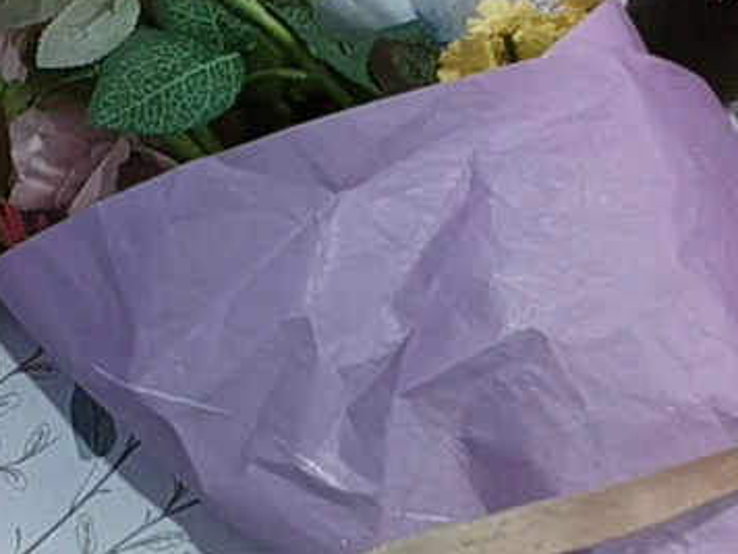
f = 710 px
1. How far is the tan ribbon near x=581, y=521 from where the picture was taken (centimeters)? Roughly is fine.
About 14 centimetres
2. Would you say point x=305, y=1 or point x=280, y=142 is farther from the camera?
Point x=305, y=1
3. Guess how far point x=500, y=164 is from the lens. (Unit: centimeters) Roughly is fine.
About 17 centimetres
4. How far off is point x=11, y=102 from whoever took this picture (centimeters)? Roughly is fine.
About 19 centimetres
5. How far is point x=208, y=451 from me, looking through this camera (centimeters)? Roughly is fine.
About 15 centimetres
6. How far is point x=442, y=380 from me, looking through this camera (centimeters)? Roughly is fine.
About 15 centimetres
7. please estimate depth for point x=106, y=372
(Unit: centimeters) Roughly is fine.
About 16 centimetres
